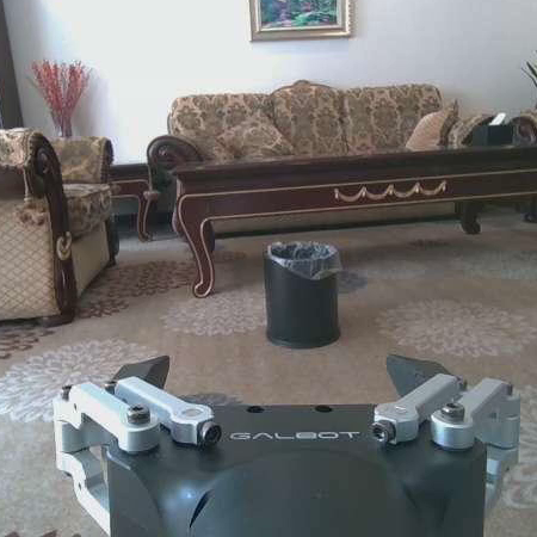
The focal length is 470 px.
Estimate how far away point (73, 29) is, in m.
3.483
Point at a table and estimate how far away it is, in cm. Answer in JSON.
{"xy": [383, 185], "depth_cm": 185.0}
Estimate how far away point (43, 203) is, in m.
1.554
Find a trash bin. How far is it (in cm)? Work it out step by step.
Pixel: (302, 294)
Opposite edges: (302, 242), (302, 347)
Size in pixels = 347 - 242 = 105 px
Physical size ≈ 31.6 cm
Distance = focal length · physical size / size in pixels = 470 · 31.6 / 105 = 141.4 cm
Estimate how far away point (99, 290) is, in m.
2.064
